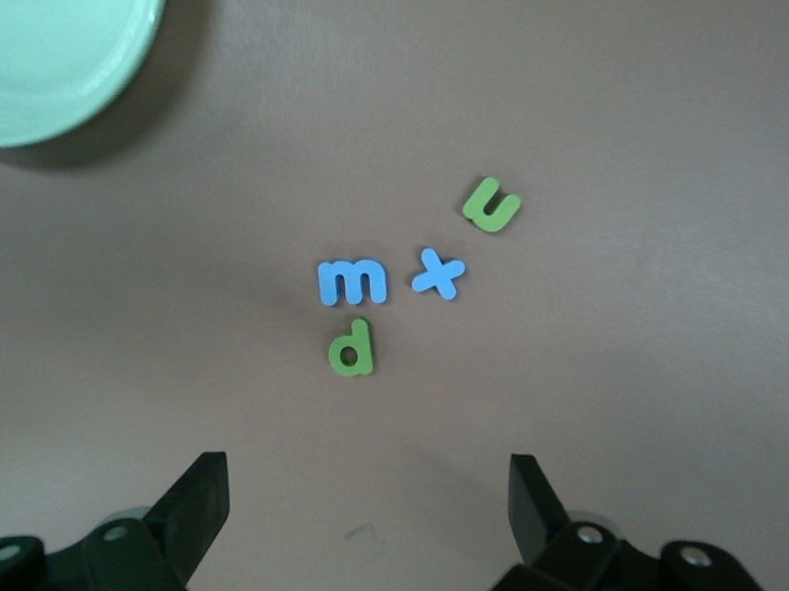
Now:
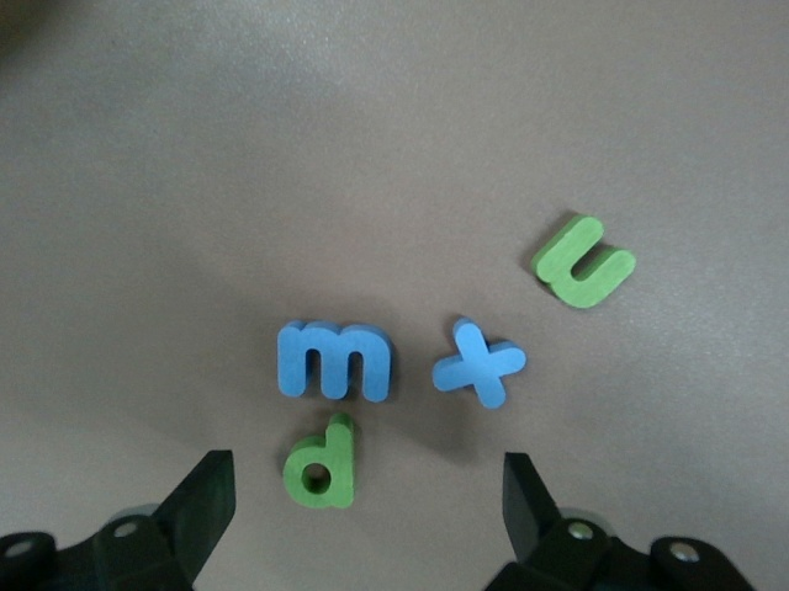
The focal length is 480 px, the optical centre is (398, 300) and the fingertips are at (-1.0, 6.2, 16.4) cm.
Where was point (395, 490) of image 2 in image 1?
[399, 359]
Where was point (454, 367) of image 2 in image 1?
[423, 276]
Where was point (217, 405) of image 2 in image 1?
[285, 318]
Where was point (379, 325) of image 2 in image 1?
[376, 256]
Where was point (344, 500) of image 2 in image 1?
[367, 368]
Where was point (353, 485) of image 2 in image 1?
[371, 358]
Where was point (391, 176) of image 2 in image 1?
[374, 168]
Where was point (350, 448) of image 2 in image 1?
[367, 334]
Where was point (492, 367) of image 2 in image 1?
[445, 273]
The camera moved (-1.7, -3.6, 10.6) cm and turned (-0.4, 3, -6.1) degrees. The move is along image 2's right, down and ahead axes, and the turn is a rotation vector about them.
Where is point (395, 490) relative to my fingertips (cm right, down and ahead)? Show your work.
Match in image 1: (399, 359)
Lens distortion: small
Without the rotation = (399, 359) rotated by (0.4, -3, 6.1) degrees = (368, 354)
Parallax in y = 354 − 490 = -136 px
Pixels from centre = 354 − 300 = 54 px
Depth = (focal length × move down − pixels from centre × move ahead) ÷ parallax = (480 × (-3.6) − 54 × 10.6) ÷ (-136) = (-1728 − 572.4) ÷ (-136) = -2300.4 ÷ (-136) = 16.9 cm
Right of the camera = (x − centre x) × depth ÷ focal length = (395 − 398) × 16.9 ÷ 480 = -0.1 cm
Down from the camera = (y − centre y) × depth ÷ focal length = (490 − 300) × 16.9 ÷ 480 = 6.7 cm
Offset = (right, down, depth) − fingertips = (-0.1, 6.7, 16.9) − (-1.0, 6.2, 16.4) = (0.9, 0.5, 0.5) cm
Is that point where the fingertips would close? yes
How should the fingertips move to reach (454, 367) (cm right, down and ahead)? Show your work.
Match in image 1: (423, 276)
Lens distortion: small
Without the rotation = (423, 276) rotated by (0.4, -3, 6.1) degrees = (400, 274)
Parallax in y = 274 − 367 = -93 px
Pixels from centre = 274 − 300 = -26 px
Depth = (focal length × move down − pixels from centre × move ahead) ÷ parallax = (480 × (-3.6) − (-26) × 10.6) ÷ (-93) = (-1728 − (-275.6)) ÷ (-93) = -1452.4 ÷ (-93) = 15.6 cm
Right of the camera = (x − centre x) × depth ÷ focal length = (454 − 398) × 15.6 ÷ 480 = 1.8 cm
Down from the camera = (y − centre y) × depth ÷ focal length = (367 − 300) × 15.6 ÷ 480 = 2.2 cm
Offset = (right, down, depth) − fingertips = (1.8, 2.2, 15.6) − (-1.0, 6.2, 16.4) = (2.8, -4.0, -0.8) cm
Is that point where the fingertips would close? no
